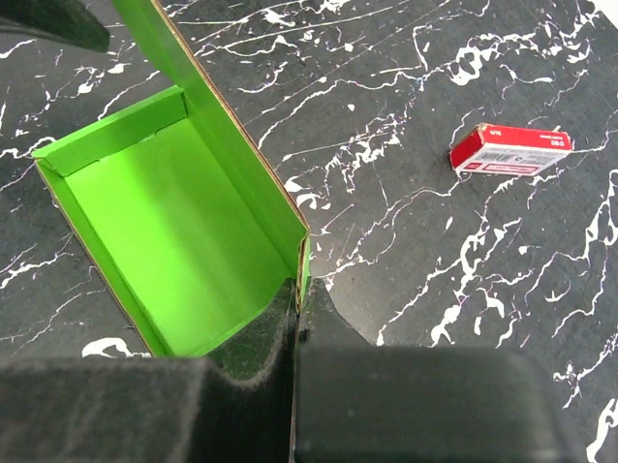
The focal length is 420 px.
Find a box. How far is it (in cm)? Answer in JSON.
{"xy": [502, 149], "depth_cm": 26.9}
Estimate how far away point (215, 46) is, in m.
0.269
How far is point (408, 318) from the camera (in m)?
0.256
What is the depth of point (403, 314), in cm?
25.6
